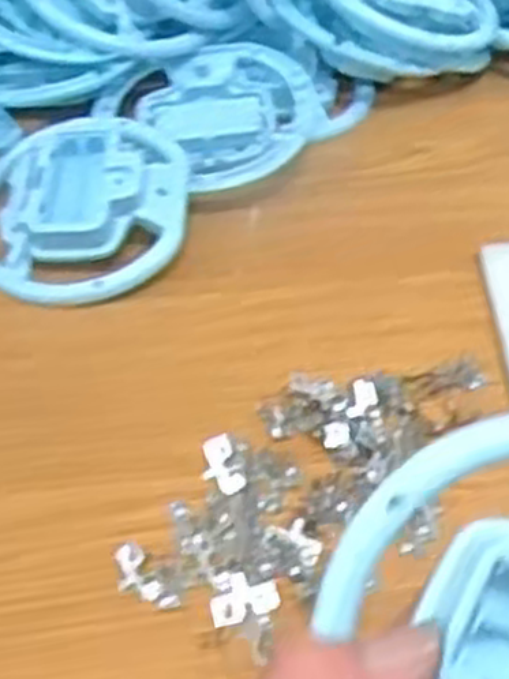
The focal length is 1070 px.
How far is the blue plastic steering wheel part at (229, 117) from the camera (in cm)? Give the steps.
Opposite edges: (188, 191), (318, 94)
Real size ≈ 7.9 cm
Apparent size = √((318 − 188)² + (191 − 94)²) = 162 px
Depth = focal length × real size / apparent size = 1070 × 7.9 / 162 = 52.2 cm
